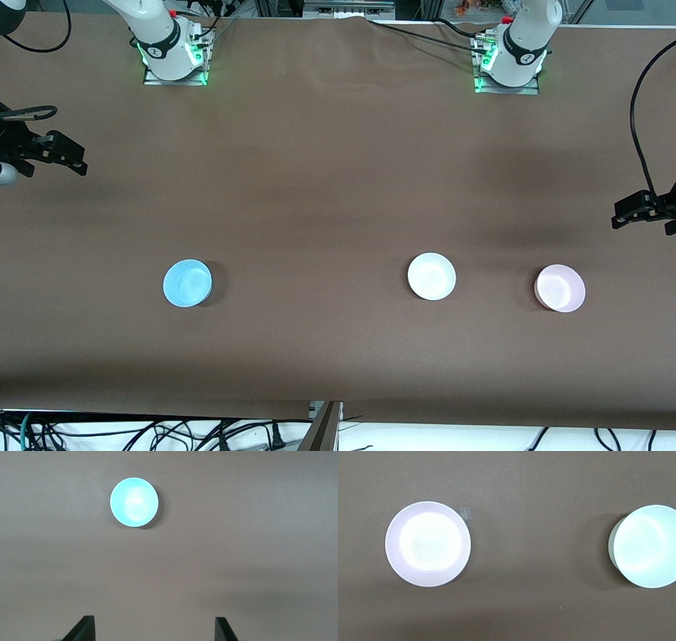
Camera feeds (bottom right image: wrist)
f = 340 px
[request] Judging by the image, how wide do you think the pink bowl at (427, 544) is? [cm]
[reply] The pink bowl at (427, 544) is approximately 12.8 centimeters in width.
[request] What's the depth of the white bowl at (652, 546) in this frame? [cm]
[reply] The white bowl at (652, 546) has a depth from the camera of 51.4 centimeters.
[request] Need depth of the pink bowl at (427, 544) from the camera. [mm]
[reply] Relative to the camera, the pink bowl at (427, 544) sits at a depth of 521 millimeters.
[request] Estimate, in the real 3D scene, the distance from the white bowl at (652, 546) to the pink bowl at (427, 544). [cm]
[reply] Straight-line distance, the white bowl at (652, 546) to the pink bowl at (427, 544): 34.1 centimeters.
